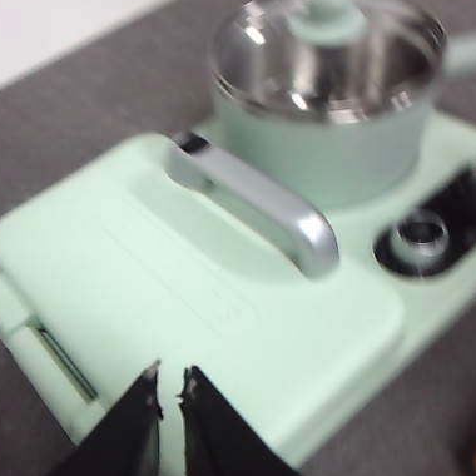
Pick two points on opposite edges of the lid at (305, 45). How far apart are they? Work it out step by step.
Physical size ≈ 15.8 cm
Opposite edges: (213, 39), (442, 55)
Size in pixels = √((442 − 213)² + (55 − 39)²) = 230 px
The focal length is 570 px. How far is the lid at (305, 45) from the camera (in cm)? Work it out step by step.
Depth = focal length × physical size / size in pixels = 570 × 15.8 / 230 = 39.2 cm
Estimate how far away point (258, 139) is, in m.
0.38
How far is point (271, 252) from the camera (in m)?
0.36
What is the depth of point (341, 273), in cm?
33.6
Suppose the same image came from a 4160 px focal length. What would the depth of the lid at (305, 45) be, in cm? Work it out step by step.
Depth = focal length × physical size / size in pixels = 4160 × 15.8 / 230 = 285.8 cm
